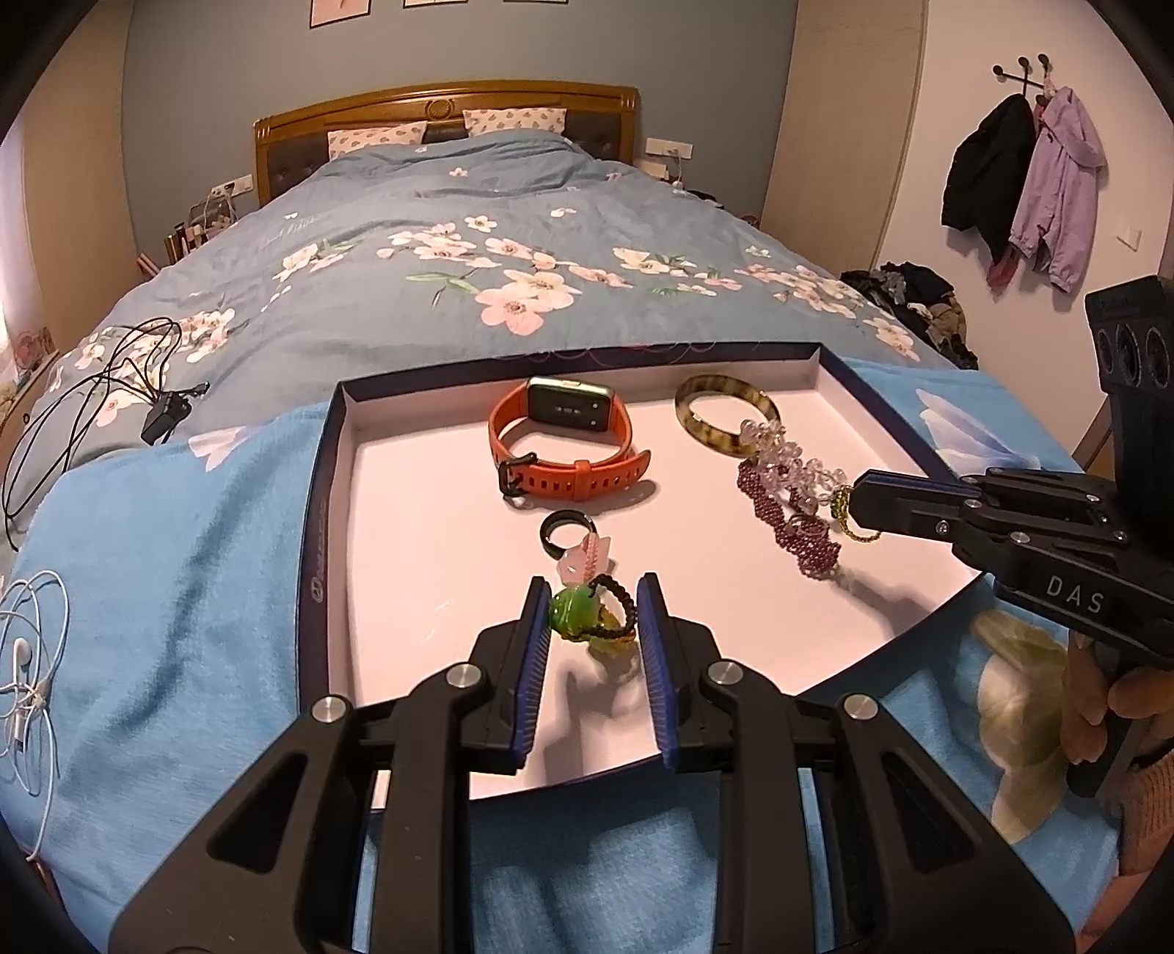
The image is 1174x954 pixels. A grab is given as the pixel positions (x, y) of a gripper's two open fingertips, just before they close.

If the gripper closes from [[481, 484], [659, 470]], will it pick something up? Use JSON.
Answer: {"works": true}

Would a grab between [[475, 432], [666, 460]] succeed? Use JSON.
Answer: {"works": true}

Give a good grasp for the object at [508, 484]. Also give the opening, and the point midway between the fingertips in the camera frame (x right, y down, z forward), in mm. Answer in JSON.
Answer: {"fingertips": [[470, 440], [665, 454]], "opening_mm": 90, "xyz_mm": [-11, -12, 206]}

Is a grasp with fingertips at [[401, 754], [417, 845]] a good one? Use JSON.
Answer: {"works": false, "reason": "misses"}

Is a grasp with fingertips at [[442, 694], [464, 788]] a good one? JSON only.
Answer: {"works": false, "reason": "misses"}

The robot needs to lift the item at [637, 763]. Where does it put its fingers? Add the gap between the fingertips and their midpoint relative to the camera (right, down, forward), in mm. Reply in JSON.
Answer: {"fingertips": [[552, 750], [570, 828]], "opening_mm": 25, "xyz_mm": [-9, 88, 104]}

